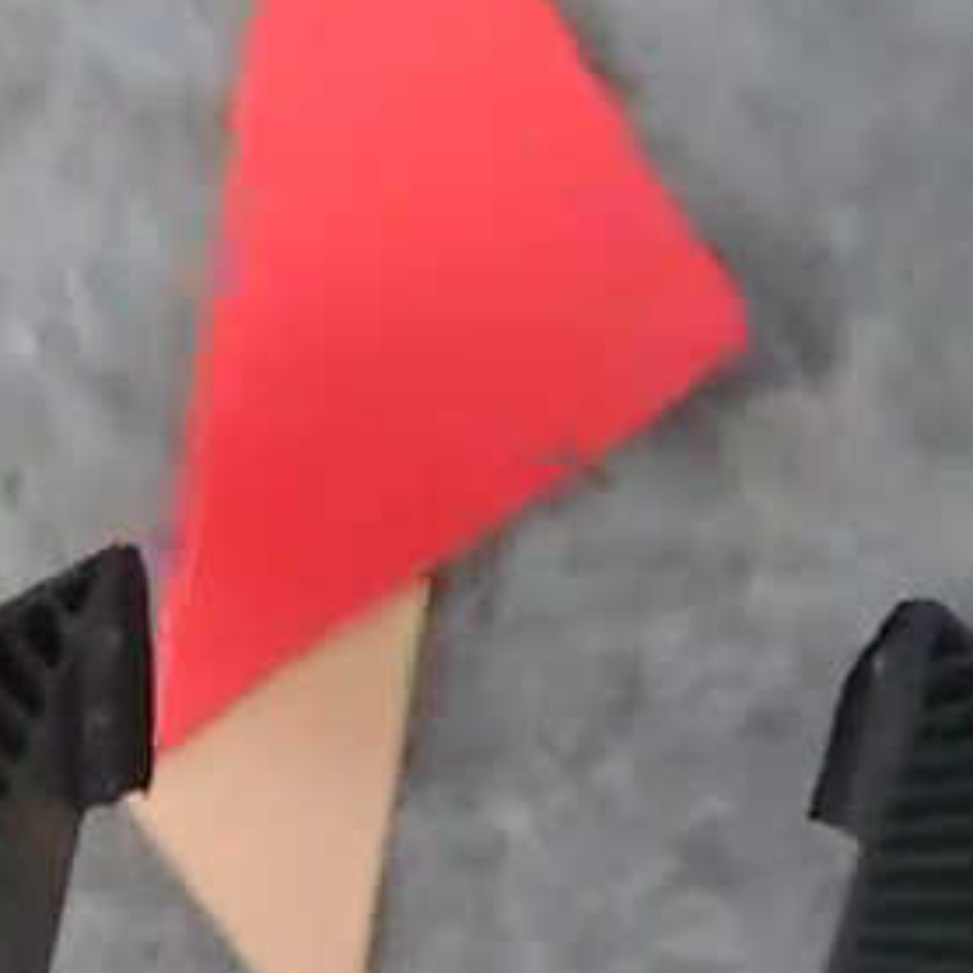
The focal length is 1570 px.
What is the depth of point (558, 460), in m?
0.15
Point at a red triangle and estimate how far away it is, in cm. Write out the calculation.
Location: (470, 299)
Opposite edges: (226, 213), (729, 286)
Size in pixels = √((729 - 226)² + (286 - 213)²) = 508 px
Real size ≈ 4.7 cm
Distance = focal length · real size / size in pixels = 1570 · 4.7 / 508 = 14.5 cm
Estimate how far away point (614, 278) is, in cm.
14.5
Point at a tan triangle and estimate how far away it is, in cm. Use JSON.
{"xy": [267, 810], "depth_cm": 14.7}
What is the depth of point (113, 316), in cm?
14.7
